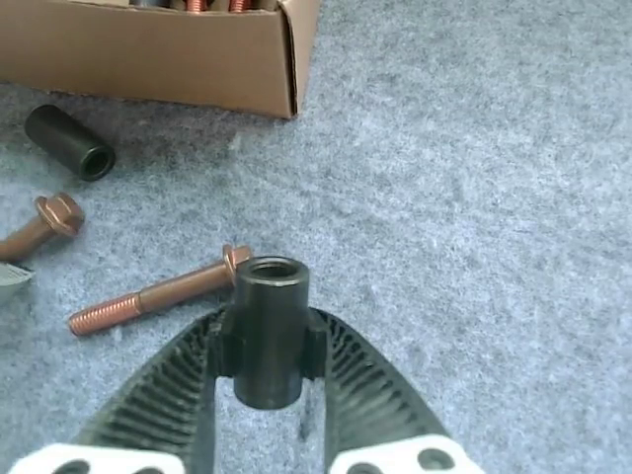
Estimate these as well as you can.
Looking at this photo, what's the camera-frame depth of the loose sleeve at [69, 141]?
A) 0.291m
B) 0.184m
B)

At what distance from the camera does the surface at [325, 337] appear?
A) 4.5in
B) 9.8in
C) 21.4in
A)

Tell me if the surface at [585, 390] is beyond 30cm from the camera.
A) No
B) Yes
A)

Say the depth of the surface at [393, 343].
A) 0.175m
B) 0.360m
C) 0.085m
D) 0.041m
A)

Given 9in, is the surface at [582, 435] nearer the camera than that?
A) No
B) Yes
B)

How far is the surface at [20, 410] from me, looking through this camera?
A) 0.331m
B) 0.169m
B)

